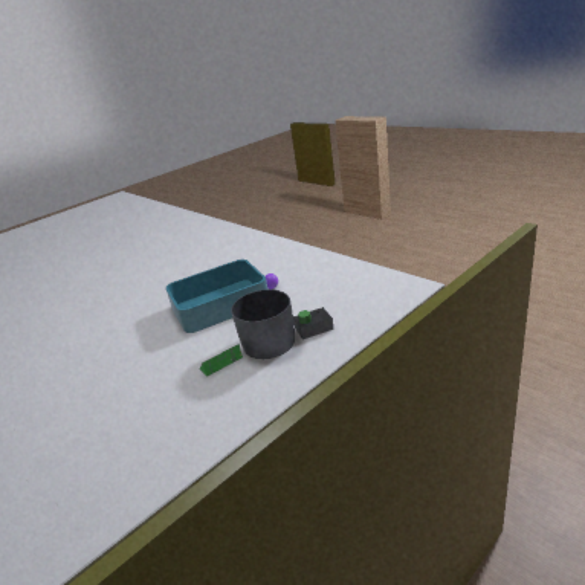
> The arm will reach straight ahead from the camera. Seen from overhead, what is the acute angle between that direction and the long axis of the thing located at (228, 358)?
~60°
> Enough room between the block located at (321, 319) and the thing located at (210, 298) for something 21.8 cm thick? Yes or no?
no
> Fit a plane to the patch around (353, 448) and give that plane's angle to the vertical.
~0°
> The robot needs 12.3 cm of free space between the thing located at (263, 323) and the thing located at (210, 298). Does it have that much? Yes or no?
no
